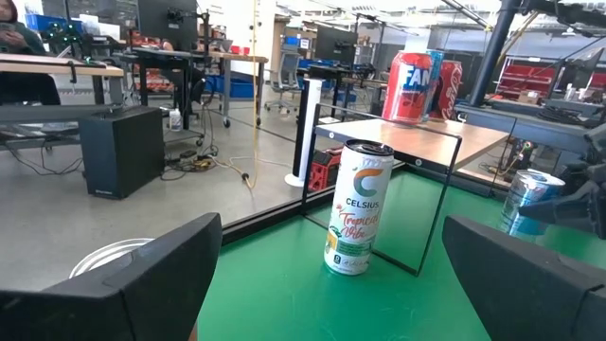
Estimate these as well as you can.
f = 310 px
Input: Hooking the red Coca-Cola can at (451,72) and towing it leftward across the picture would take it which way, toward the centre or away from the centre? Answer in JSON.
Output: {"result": "toward the centre"}
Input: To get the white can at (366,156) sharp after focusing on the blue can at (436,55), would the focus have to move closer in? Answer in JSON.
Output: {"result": "yes"}
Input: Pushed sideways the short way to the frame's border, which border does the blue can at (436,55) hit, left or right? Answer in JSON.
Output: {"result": "right"}
